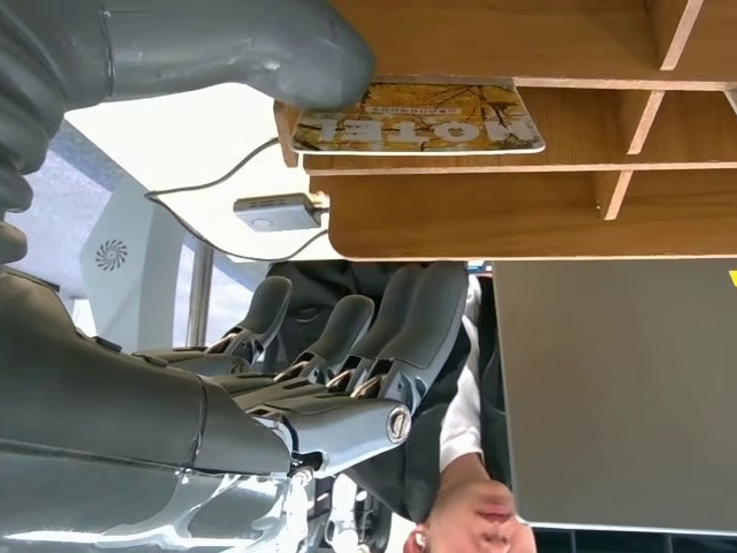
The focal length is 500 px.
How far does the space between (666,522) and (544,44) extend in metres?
0.231

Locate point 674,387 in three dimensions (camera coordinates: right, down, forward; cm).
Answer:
(17.3, 6.3, 28.0)

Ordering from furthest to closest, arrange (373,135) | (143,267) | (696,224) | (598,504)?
1. (143,267)
2. (598,504)
3. (696,224)
4. (373,135)

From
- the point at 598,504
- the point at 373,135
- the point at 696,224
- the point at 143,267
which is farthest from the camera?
the point at 143,267

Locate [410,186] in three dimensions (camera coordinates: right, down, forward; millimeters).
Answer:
(16, -34, 190)

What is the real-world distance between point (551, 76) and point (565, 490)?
0.682 ft

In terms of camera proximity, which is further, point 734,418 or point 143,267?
point 143,267

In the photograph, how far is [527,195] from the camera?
18.6 centimetres

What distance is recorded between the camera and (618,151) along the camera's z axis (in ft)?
0.511

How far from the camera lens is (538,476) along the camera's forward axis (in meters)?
0.258

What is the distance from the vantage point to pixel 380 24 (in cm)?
14.3

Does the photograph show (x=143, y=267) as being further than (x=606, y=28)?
Yes

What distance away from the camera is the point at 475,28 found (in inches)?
5.60

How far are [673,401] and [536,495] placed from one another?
0.097 meters

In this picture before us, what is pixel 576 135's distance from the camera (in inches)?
6.25

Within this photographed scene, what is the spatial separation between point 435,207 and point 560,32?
0.228ft

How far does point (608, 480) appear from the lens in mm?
253

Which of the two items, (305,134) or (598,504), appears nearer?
(305,134)

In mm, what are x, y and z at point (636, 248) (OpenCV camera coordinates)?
(94, -10, 174)

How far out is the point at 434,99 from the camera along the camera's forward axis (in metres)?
0.132

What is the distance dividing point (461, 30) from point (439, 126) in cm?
4.1

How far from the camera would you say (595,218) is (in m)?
0.180

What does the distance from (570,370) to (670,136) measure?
0.169 meters
